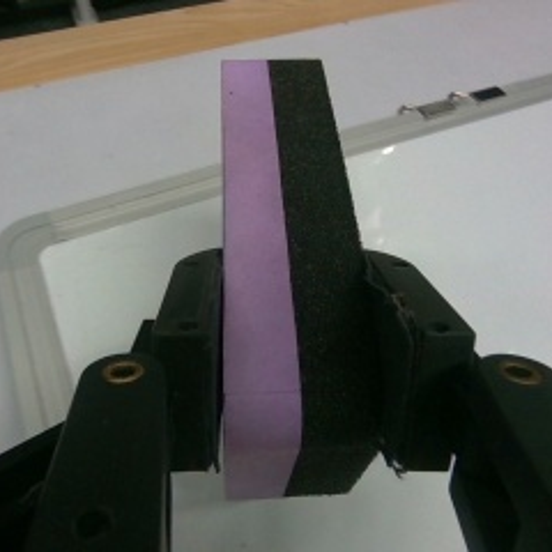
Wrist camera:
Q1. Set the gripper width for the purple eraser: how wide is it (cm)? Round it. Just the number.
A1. 1

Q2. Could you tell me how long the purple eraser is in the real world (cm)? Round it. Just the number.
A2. 10

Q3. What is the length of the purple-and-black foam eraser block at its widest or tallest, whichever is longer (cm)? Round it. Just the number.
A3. 10

